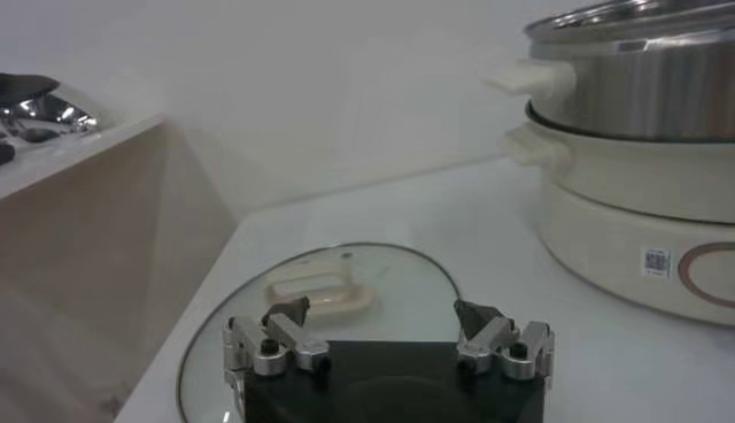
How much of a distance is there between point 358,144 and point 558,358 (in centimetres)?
45.3

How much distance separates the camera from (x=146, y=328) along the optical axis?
823mm

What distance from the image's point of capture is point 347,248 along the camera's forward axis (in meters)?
0.488

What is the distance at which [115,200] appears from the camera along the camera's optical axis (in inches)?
26.88

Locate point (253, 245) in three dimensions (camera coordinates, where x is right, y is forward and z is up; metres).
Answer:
(-0.173, 0.562, -0.048)

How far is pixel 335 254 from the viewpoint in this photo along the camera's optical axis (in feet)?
1.564

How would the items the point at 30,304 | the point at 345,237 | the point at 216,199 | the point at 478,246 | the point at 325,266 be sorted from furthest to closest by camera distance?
the point at 30,304 → the point at 216,199 → the point at 345,237 → the point at 478,246 → the point at 325,266

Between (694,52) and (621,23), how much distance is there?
0.134 feet

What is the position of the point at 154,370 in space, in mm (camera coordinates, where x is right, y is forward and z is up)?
(-211, 367, -155)

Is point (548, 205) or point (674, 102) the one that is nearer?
point (674, 102)

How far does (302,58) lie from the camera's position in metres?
0.582

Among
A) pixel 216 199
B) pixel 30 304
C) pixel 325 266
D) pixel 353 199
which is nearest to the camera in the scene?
pixel 325 266

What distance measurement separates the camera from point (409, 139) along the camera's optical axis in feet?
2.099

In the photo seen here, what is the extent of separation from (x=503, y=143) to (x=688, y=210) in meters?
0.153

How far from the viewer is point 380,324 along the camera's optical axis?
1.176 feet

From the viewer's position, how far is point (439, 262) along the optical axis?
0.428m

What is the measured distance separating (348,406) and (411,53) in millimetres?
554

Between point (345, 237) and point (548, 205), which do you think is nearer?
point (548, 205)

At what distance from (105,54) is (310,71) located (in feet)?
1.037

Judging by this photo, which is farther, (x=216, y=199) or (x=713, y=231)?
(x=216, y=199)

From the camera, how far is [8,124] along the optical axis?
52.6 centimetres

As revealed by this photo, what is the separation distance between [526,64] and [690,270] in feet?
0.621

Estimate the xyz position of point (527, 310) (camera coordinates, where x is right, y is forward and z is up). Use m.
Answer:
(0.141, 0.334, -0.087)
